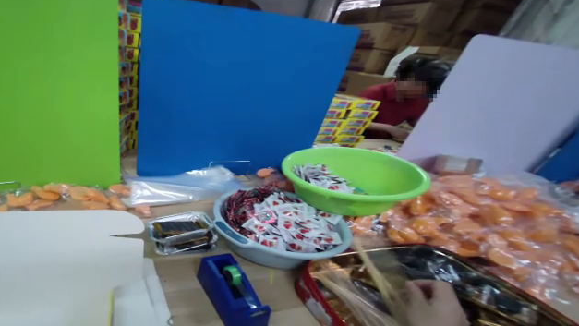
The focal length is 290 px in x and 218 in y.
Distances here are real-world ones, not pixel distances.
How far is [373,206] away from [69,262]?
624mm

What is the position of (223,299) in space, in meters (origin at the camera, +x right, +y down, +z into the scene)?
(-0.099, 0.284, 0.429)

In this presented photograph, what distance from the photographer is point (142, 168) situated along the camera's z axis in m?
0.793

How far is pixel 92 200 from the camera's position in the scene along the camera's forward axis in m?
0.599

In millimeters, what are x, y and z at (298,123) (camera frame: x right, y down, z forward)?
(18, -169, 1016)

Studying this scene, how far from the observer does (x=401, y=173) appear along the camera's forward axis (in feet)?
2.672

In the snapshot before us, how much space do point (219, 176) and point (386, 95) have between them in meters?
1.629

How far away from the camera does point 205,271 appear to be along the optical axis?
47.5 cm

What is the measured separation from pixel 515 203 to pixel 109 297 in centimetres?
101.9

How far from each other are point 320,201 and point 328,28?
2.027 ft

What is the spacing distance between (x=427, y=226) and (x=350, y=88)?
3.250 metres

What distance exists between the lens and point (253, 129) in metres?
0.928

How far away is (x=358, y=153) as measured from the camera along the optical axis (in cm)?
85.3

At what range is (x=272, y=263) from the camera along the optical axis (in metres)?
0.585

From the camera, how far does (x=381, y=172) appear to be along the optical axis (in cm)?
84.2

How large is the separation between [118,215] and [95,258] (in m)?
0.092

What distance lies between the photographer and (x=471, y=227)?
0.847 metres

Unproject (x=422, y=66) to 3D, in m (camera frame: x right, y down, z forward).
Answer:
(0.700, -0.720, 2.043)
